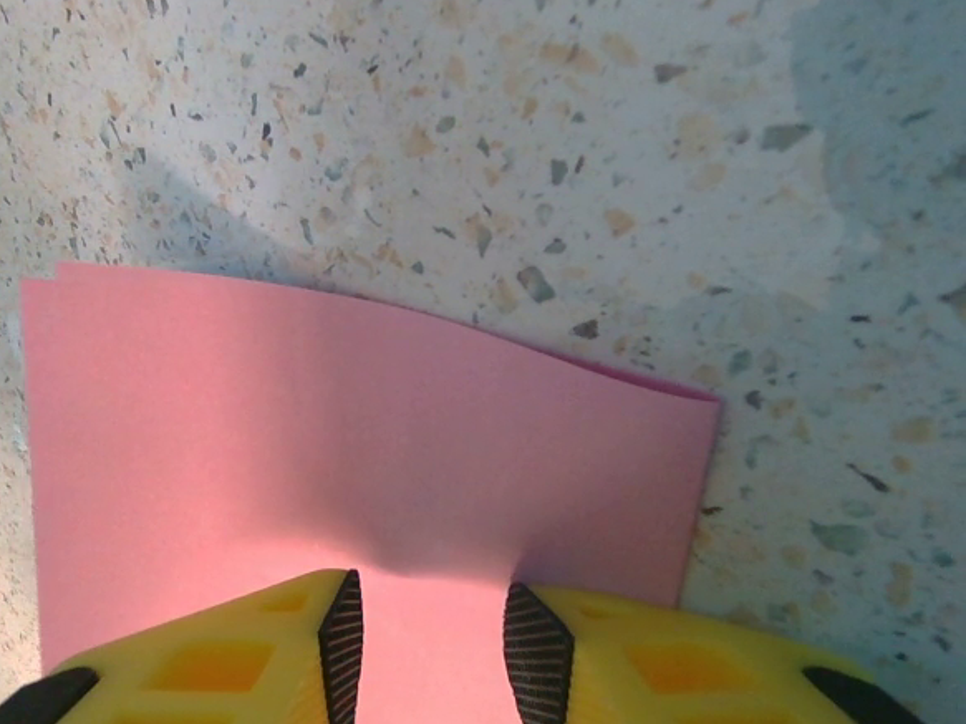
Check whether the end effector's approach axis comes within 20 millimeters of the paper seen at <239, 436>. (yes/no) No.
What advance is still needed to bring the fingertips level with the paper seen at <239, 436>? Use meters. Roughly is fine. 0.02 meters.
